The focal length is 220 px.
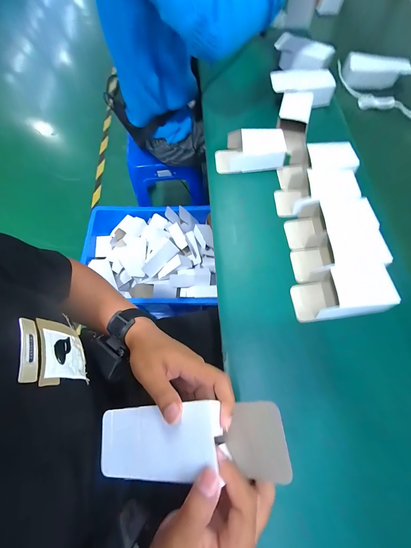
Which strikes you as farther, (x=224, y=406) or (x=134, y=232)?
(x=134, y=232)

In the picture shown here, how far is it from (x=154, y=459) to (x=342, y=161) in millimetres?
562

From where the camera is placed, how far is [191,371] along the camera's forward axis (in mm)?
240

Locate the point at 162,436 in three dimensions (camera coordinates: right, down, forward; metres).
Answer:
(-0.044, 0.165, 0.224)

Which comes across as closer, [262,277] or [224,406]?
[224,406]

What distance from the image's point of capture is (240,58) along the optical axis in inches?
21.04

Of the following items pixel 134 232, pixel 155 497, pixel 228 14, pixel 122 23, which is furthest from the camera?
pixel 134 232

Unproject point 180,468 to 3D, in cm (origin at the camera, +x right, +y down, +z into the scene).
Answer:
(-2.3, 18.0, 20.4)

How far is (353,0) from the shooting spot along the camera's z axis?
2.522 feet

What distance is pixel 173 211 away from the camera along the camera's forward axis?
901 millimetres

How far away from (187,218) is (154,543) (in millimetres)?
854

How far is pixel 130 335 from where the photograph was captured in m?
0.291

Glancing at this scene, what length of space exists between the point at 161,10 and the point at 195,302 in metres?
0.688

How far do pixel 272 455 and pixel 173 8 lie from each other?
2.319ft

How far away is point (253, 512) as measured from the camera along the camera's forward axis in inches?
7.07

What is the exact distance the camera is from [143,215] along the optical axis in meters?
0.948

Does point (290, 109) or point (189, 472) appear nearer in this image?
point (189, 472)

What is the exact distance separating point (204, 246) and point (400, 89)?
2.252 feet

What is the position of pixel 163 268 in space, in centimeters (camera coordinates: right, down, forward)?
(-15.2, -2.0, 81.8)

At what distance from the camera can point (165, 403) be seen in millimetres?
216

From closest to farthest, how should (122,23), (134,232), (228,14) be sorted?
(228,14) < (122,23) < (134,232)

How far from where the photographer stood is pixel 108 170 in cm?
158.5

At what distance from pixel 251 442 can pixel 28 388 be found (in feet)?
0.695
